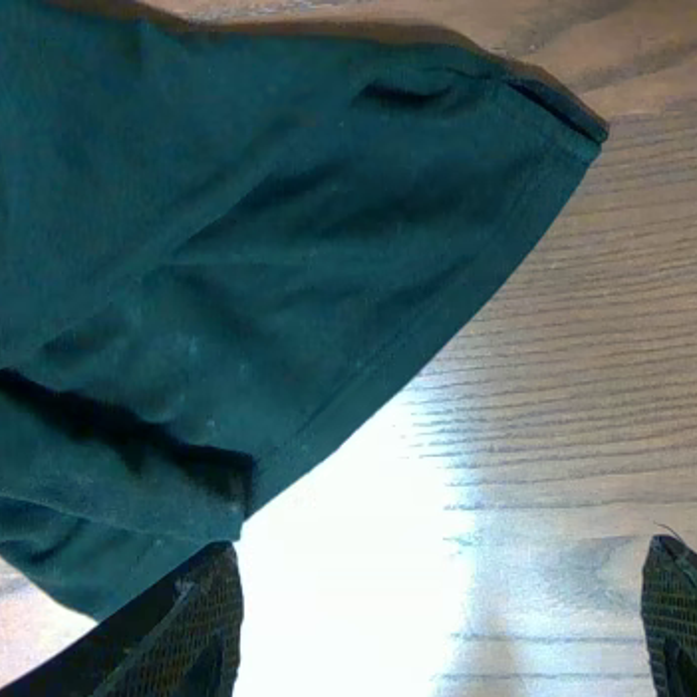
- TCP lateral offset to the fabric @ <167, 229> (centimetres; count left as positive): 11
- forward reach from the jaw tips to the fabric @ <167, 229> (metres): 0.18
